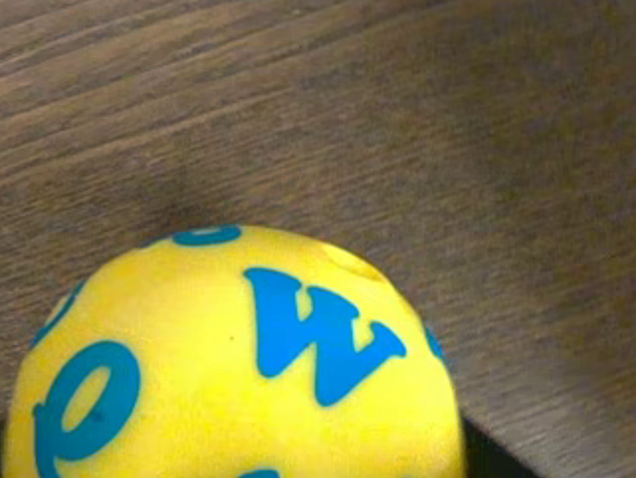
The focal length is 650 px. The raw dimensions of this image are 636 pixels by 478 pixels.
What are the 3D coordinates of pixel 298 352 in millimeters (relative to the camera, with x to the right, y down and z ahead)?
(-2, 13, 73)

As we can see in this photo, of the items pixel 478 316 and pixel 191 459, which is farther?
pixel 478 316

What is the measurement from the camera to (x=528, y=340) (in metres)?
0.130

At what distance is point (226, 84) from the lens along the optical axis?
13.2 cm

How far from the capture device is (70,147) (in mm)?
130

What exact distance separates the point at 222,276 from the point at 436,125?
71 millimetres

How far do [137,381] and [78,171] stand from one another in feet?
0.242

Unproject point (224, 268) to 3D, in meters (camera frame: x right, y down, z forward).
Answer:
(-0.012, 0.004, 0.079)

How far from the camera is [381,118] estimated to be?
0.133m

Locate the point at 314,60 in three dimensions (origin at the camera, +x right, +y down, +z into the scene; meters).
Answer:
(-0.001, -0.037, 0.133)

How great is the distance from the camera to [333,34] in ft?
0.439

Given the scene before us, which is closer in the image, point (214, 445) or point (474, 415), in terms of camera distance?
point (214, 445)

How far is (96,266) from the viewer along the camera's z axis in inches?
5.06

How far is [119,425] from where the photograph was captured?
0.067m

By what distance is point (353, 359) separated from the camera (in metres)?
0.075

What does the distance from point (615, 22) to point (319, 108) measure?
62 mm

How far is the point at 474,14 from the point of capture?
0.443 feet

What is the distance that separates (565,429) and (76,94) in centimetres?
11.8

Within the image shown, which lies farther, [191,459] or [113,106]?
[113,106]

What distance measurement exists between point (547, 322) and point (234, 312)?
0.078 meters

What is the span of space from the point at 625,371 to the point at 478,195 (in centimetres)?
4.3
